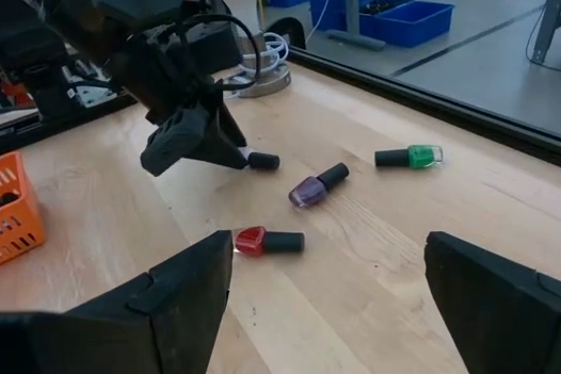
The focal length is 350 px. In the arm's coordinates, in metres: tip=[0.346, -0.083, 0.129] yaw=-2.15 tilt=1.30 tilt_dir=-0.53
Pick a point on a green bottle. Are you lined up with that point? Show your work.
Green bottle: pixel (422, 156)
Going straight down, the gripper lands: below the picture
Error right in the picture ≈ 0.092 m
Error up in the picture ≈ 0.196 m
Picture right, in the arm's axes = (cos(yaw), sin(yaw)) = (cos(-2.15), sin(-2.15)) = (-0.547, -0.837)
Picture up, in the arm's axes = (-sin(yaw), cos(yaw)) = (0.837, -0.547)
Move = error right × picture right + error up × picture up = 0.092 × (-0.547, -0.837) + 0.196 × (0.837, -0.547) = (0.114, -0.184) m
New position = tip + move = (0.346, -0.083) + (0.114, -0.184) = (0.460, -0.267) m
Distance to move = √(0.114² + (-0.184)²) = 0.216 m
Lined up (within 0.02 m)? 0.216 ≥ 0.02, so no
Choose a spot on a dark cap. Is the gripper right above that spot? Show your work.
Dark cap: pixel (332, 177)
Going straight down, the gripper lands: below the picture
Error right in the picture ≈ 0.006 m
Error up in the picture ≈ 0.183 m
Picture right, in the arm's axes = (cos(yaw), sin(yaw)) = (cos(-2.15), sin(-2.15)) = (-0.547, -0.837)
Picture up, in the arm's axes = (-sin(yaw), cos(yaw)) = (0.837, -0.547)
Move = error right × picture right + error up × picture up = 0.006 × (-0.547, -0.837) + 0.183 × (0.837, -0.547) = (0.150, -0.105) m
New position = tip + move = (0.346, -0.083) + (0.150, -0.105) = (0.496, -0.188) m
Distance to move = √(0.150² + (-0.105)²) = 0.183 m
Lined up (within 0.02 m)? 0.183 ≥ 0.02, so no
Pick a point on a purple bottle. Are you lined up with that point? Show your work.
Purple bottle: pixel (308, 193)
Going straight down, the gripper lands: below the picture
Error right in the picture ≈ -0.018 m
Error up in the picture ≈ 0.164 m
Picture right, in the arm's axes = (cos(yaw), sin(yaw)) = (cos(-2.15), sin(-2.15)) = (-0.547, -0.837)
Picture up, in the arm's axes = (-sin(yaw), cos(yaw)) = (0.837, -0.547)
Move = error right × picture right + error up × picture up = -0.018 × (-0.547, -0.837) + 0.164 × (0.837, -0.547) = (0.147, -0.075) m
New position = tip + move = (0.346, -0.083) + (0.147, -0.075) = (0.493, -0.158) m
Distance to move = √(0.147² + (-0.075)²) = 0.165 m
Lined up (within 0.02 m)? 0.165 ≥ 0.02, so no
